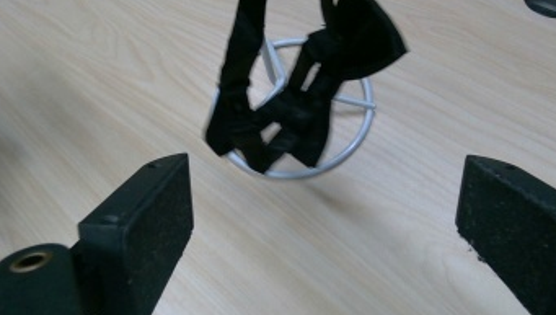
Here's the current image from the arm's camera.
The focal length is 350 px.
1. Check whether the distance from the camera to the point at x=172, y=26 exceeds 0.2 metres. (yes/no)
Yes.
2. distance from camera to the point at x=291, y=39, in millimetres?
321 millimetres.
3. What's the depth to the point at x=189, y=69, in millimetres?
335 millimetres.
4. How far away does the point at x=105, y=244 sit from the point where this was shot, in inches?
2.6 inches.
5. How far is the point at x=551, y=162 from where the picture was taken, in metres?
0.238 metres.
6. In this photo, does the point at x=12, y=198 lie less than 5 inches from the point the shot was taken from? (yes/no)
No.
